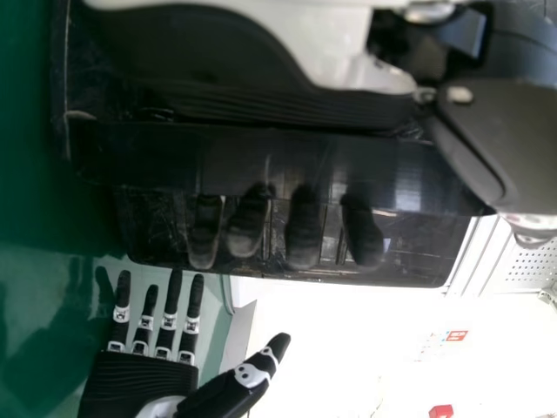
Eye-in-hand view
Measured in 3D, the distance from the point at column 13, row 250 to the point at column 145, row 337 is 13.4 cm.
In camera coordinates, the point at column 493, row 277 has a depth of 66.7 cm.
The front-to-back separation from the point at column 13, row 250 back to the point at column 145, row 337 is 10.2 cm.
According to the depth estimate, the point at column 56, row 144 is 15.9 cm from the camera.
